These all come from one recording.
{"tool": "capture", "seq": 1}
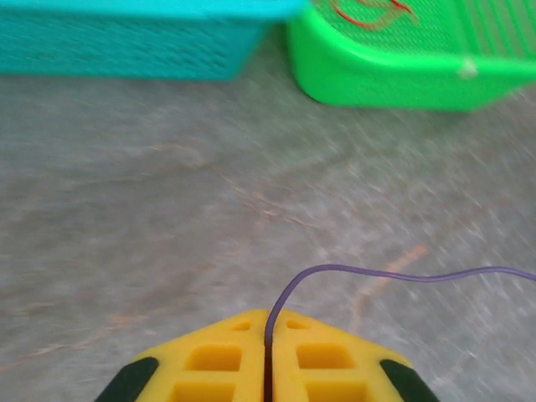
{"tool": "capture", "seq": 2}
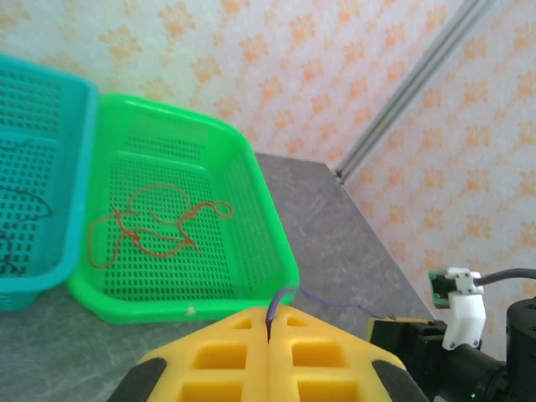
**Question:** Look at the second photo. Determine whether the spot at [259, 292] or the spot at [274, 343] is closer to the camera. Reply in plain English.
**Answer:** Of the spot at [259, 292] and the spot at [274, 343], nearest the camera position is the spot at [274, 343].

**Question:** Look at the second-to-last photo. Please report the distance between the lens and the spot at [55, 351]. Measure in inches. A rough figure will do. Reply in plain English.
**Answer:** From the lens, the spot at [55, 351] is about 8 inches away.

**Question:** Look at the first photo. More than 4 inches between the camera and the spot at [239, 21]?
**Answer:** yes

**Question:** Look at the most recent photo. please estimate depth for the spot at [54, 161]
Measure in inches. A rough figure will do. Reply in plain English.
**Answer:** The distance from the camera to the spot at [54, 161] is 19 inches.

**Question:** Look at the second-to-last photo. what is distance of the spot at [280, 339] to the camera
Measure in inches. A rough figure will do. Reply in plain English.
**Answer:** The camera is separated from the spot at [280, 339] by 3 inches.

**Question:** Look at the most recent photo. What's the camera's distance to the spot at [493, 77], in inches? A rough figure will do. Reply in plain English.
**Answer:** The depth of the spot at [493, 77] is 26 inches.

